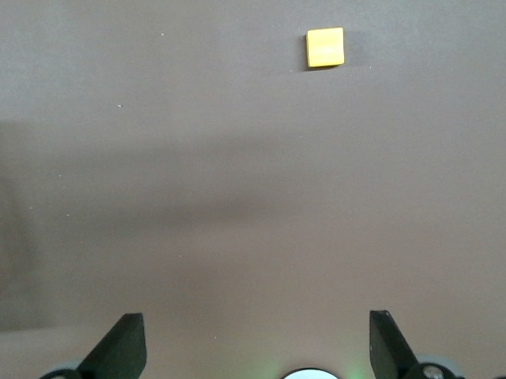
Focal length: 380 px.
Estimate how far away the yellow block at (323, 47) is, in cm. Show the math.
Real span ≈ 5.3 cm
Edges: (306, 49), (343, 45)
Span in pixels = sqrt((343 - 306)^2 + (49 - 45)^2) = 37 px
Distance from the camera = focal length * real span / span in pixels = 380 * 5.3 / 37 = 54.4 cm
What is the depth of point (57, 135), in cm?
62.4
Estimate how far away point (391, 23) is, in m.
0.564
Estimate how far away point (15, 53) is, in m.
0.591
